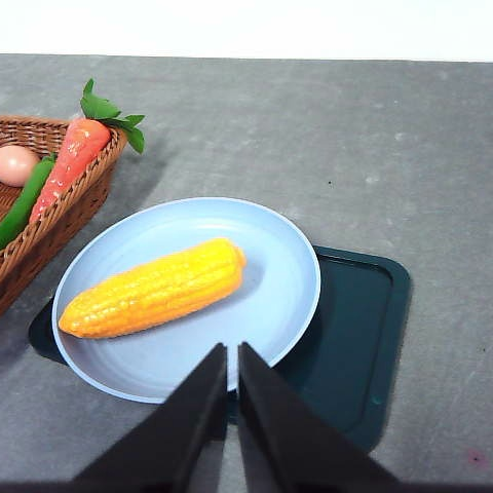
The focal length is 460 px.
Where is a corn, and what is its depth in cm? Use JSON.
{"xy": [155, 289], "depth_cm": 31.8}
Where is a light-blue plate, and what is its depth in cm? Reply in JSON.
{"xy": [289, 269], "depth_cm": 36.3}
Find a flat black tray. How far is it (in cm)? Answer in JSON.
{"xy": [361, 339], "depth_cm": 32.2}
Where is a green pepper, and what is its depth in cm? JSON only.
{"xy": [1, 231], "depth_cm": 42.7}
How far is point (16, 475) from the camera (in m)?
0.288
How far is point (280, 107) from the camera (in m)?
0.585
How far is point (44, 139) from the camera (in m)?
0.499
